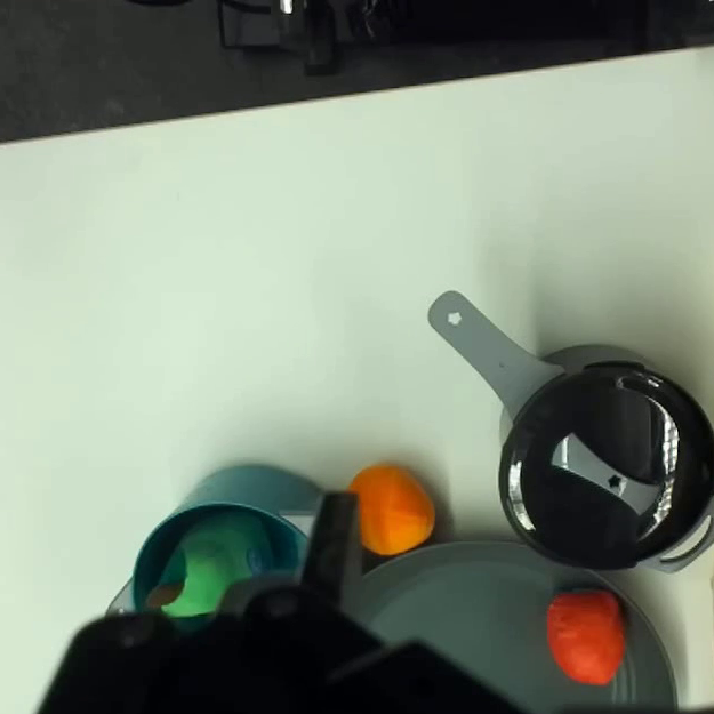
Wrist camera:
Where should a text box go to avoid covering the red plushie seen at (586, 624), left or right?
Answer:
left
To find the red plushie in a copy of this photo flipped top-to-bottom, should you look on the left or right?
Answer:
right
